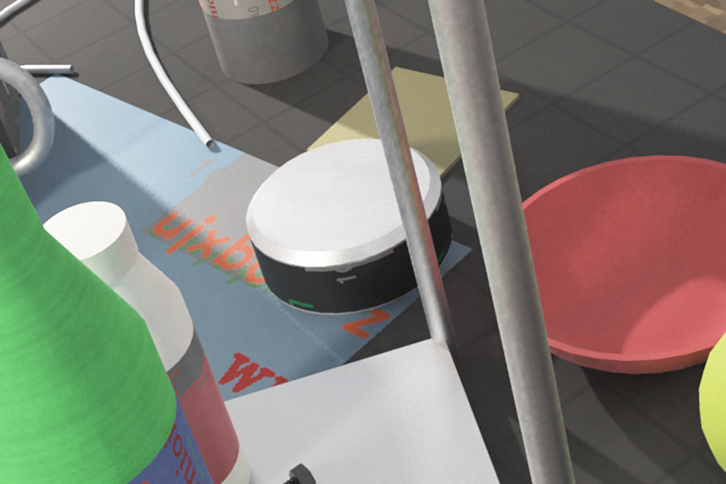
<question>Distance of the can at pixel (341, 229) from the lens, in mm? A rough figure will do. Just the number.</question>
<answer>600</answer>
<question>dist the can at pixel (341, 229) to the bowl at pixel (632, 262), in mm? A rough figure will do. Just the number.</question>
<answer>119</answer>
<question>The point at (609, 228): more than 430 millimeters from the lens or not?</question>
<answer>yes</answer>
